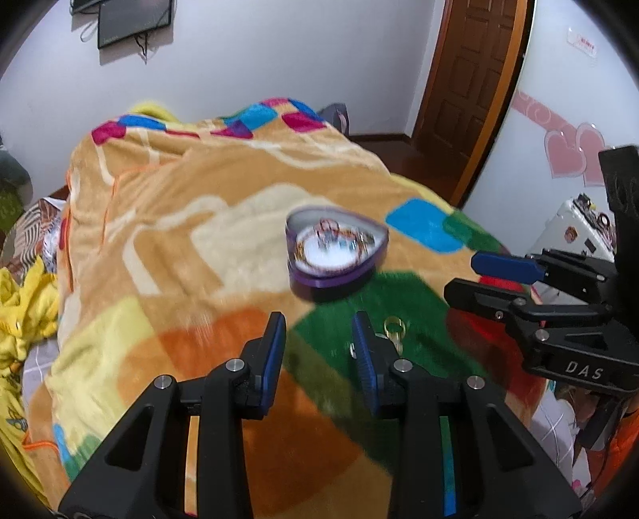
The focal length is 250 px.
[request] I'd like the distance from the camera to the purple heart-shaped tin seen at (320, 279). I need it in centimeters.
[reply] It's 18.9 cm away.
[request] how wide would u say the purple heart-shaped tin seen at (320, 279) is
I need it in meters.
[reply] About 0.089 m.
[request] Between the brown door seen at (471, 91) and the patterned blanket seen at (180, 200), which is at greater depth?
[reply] The brown door, by depth.
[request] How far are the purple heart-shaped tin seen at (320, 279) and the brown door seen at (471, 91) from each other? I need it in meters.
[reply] Best guess: 1.974 m.
